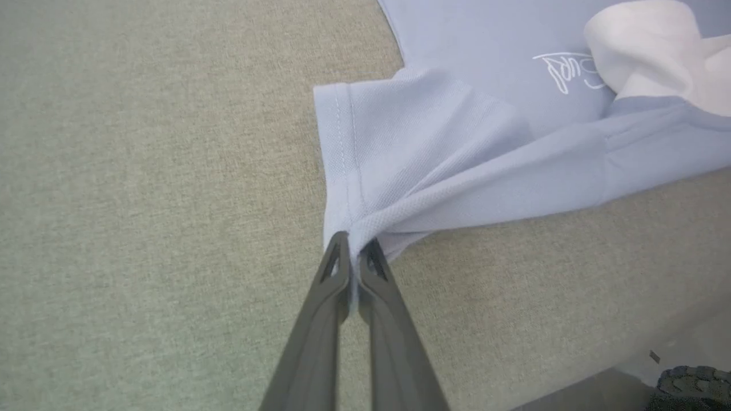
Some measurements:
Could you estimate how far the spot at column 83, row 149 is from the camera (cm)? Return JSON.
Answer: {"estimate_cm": 15.8}
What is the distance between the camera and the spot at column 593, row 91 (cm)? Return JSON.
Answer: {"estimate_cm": 18.3}
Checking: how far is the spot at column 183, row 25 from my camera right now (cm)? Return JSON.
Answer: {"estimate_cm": 18.8}
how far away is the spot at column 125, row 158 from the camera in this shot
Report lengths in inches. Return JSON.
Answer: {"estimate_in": 6.2}
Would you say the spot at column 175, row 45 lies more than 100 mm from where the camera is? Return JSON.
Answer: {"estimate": true}
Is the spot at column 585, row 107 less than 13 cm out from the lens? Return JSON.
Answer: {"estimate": false}
